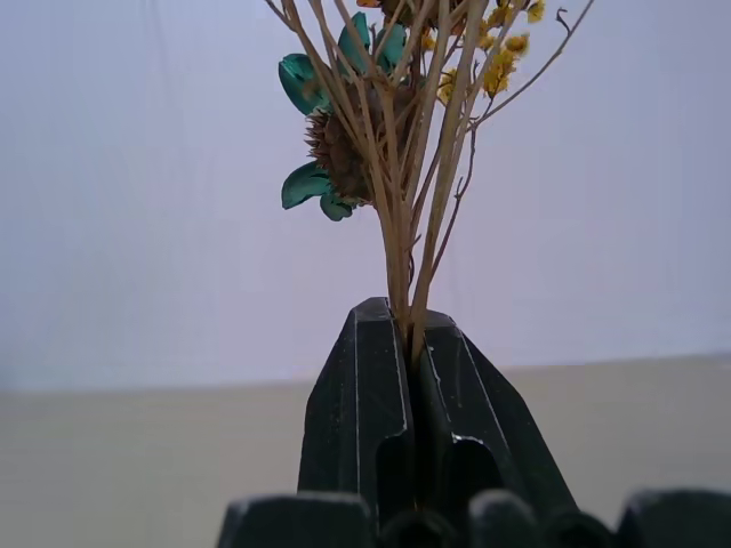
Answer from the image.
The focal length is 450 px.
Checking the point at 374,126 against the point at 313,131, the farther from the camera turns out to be the point at 313,131.
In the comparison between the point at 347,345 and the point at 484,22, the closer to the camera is the point at 347,345.
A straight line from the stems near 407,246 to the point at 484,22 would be 53 mm long.
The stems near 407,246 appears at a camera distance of 85 mm.
